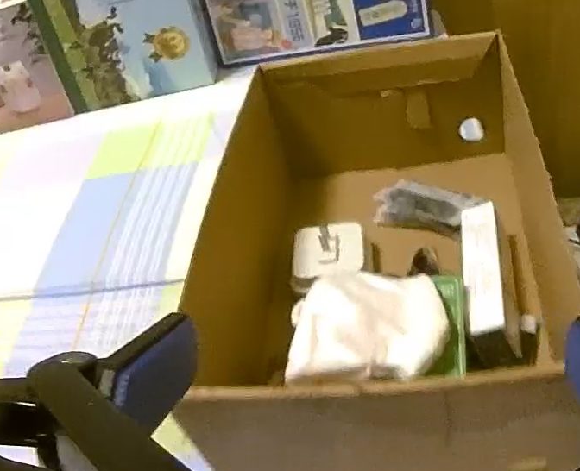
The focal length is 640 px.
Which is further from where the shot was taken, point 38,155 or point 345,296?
point 38,155

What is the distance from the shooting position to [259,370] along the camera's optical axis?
1.492 ft

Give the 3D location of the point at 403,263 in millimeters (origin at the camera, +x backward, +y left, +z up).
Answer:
(-518, -91, -23)

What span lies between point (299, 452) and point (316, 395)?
2.32 inches

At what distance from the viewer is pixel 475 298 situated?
41.0 cm

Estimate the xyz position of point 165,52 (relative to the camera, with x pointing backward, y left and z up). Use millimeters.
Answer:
(-776, 160, 224)

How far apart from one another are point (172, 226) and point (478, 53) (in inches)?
12.92

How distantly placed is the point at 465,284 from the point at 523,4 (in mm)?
591

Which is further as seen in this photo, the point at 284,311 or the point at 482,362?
the point at 284,311

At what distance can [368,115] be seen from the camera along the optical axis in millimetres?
564

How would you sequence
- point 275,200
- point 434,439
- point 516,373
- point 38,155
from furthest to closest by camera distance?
point 38,155
point 275,200
point 434,439
point 516,373

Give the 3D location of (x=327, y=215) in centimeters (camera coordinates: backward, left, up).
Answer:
(-57.9, -3.4, 1.8)

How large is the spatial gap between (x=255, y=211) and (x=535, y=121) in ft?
2.133

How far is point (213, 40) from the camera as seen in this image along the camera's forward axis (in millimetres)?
800

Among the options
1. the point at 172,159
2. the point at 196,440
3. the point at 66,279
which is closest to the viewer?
the point at 196,440

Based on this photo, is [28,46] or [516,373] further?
[28,46]

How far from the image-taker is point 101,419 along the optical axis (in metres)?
0.078

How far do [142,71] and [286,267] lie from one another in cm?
39.7

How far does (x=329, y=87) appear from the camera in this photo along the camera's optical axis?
548mm

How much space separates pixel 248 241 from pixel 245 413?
0.604 feet

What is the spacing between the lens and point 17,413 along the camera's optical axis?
8.3 cm

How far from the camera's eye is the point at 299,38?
0.792 metres

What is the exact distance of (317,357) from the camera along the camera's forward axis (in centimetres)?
34.6
